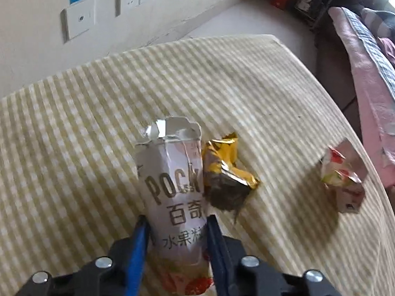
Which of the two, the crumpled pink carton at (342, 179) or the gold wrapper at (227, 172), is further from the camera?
The crumpled pink carton

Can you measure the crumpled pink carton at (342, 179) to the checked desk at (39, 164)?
254 mm

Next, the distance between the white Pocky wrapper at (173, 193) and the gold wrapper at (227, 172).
31 mm

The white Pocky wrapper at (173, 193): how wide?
34 mm

